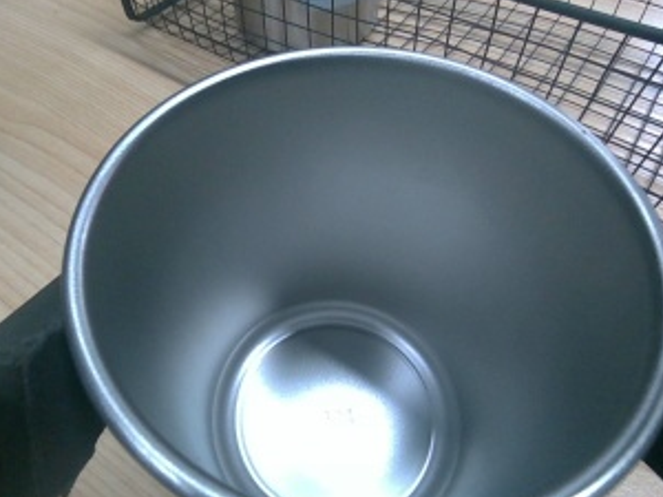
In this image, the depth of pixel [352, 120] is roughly 95 millimetres.
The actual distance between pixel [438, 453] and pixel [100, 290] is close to 75 millimetres.
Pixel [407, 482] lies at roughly 100 millimetres from the camera.
